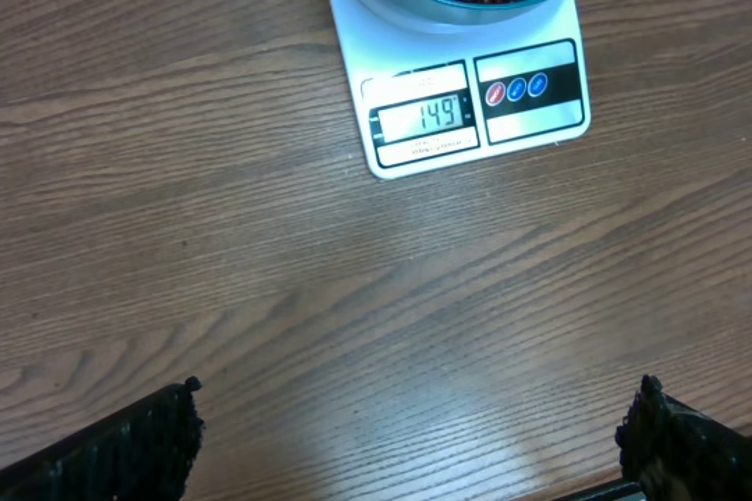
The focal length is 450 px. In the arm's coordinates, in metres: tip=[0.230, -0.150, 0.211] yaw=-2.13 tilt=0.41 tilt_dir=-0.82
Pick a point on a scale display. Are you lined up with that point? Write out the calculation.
Scale display: at (433, 116)
Going straight down, the gripper lands at: (383, 280)
Gap right in the picture ≈ 0.030 m
Gap up in the picture ≈ 0.110 m
Picture right, in the arm's axes = (cos(yaw), sin(yaw)) = (cos(-2.13), sin(-2.13)) = (-0.531, -0.848)
Picture up, in the arm's axes = (-sin(yaw), cos(yaw)) = (0.848, -0.531)
Move = gap right * picture right + gap up * picture up = 0.030 * (-0.531, -0.848) + 0.110 * (0.848, -0.531) = (0.077, -0.084) m
New position = tip + move = (0.230, -0.150) + (0.077, -0.084) = (0.307, -0.234) m
Distance to move = sqrt(0.077^2 + (-0.084)^2) = 0.114 m
Lined up (within 0.02 m)? 0.114 >= 0.02, so no
